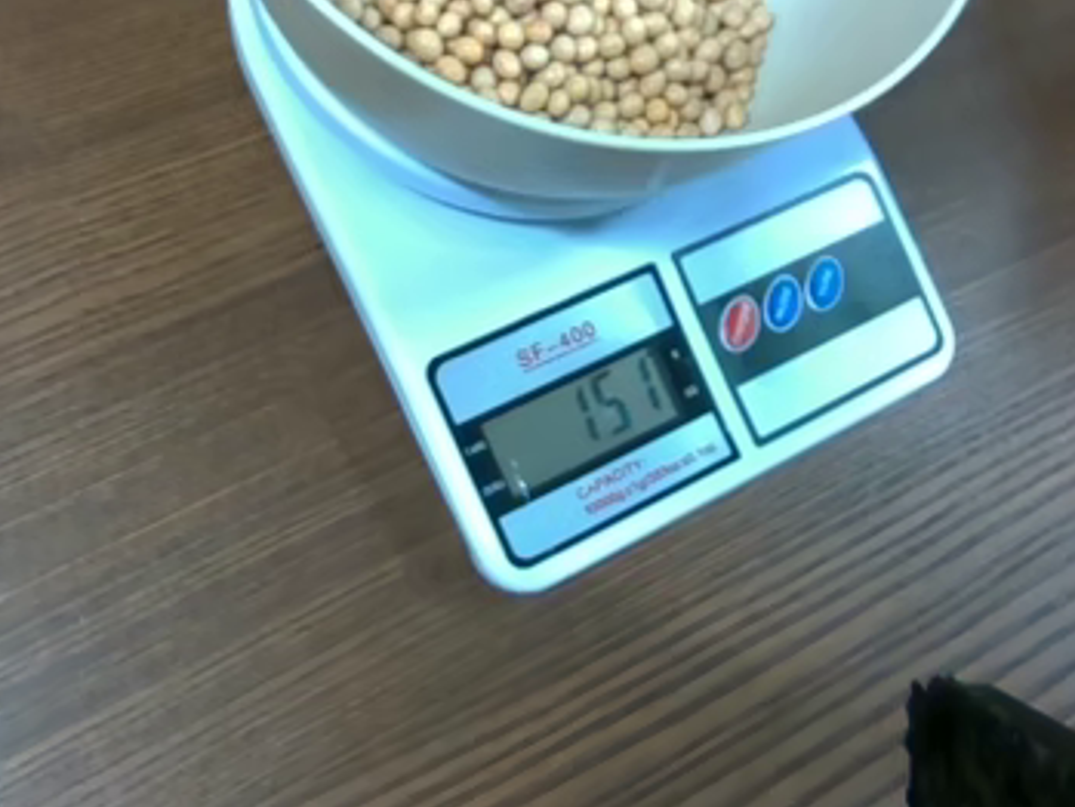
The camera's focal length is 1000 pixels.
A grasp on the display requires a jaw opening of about 2.0 cm.
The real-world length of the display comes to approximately 4.8 cm.
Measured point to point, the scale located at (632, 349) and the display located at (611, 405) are 1.5 cm apart.
